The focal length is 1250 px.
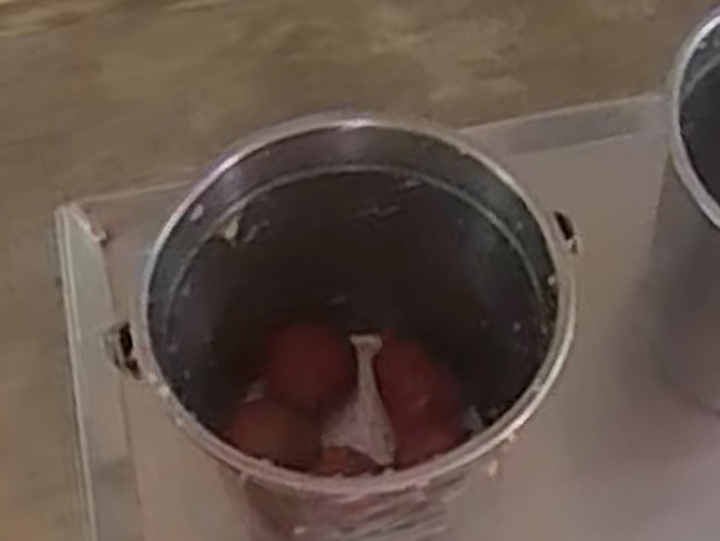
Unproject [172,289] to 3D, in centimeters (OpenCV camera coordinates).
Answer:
(-6.2, 0.6, 41.4)

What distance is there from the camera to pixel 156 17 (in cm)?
164.0

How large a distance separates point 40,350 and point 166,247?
101.1cm

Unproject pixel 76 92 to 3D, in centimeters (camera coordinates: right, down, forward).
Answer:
(-35.9, -22.6, 158.2)

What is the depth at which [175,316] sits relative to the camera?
1.390 feet

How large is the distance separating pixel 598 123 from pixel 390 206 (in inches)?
6.55

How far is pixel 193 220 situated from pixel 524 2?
1343 mm

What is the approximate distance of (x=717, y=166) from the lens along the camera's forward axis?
496 mm

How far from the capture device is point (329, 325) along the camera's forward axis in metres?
0.513

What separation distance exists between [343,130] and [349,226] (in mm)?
48

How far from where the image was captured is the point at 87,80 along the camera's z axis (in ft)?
5.171

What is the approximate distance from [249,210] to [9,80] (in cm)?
123.6

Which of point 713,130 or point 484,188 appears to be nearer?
point 484,188

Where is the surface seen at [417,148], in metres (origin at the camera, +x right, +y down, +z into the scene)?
(0.020, -0.042, 0.430)

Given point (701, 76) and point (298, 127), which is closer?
point (298, 127)

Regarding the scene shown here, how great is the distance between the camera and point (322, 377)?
19.77 inches

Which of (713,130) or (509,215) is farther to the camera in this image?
(713,130)

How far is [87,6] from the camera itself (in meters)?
1.654

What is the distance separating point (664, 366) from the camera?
51.3 cm

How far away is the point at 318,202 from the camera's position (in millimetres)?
457

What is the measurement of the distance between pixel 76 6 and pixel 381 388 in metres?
1.275
